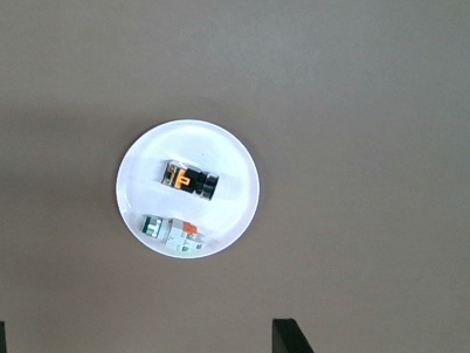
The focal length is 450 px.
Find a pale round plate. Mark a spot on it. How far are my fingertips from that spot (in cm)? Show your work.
Where the fingertips would meet: at (138, 329), depth: about 16.4 cm
Pale round plate: at (198, 144), depth: about 58.9 cm
Forward = object depth - fingertip depth = 58.9 - 16.4 = 42.5 cm
Right of the fingertips: about 4.9 cm
Down from the fingertips: about -8.6 cm
Straight-line distance = sqrt(forward^2 + right^2 + down^2) = sqrt(42.5^2 + 4.9^2 + (-8.6)^2) = 43.6 cm
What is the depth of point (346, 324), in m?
0.635
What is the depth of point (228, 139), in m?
0.581
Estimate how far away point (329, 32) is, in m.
0.562
